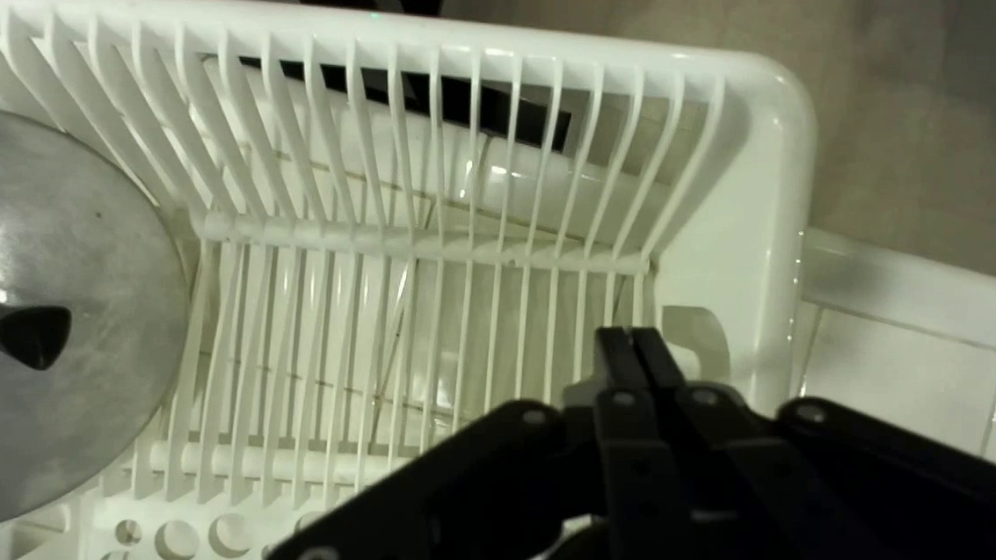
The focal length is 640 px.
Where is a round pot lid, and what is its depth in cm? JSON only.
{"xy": [55, 236], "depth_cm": 25.6}
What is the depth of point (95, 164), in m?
0.266
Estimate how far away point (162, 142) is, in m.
0.283
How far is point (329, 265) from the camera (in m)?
0.342
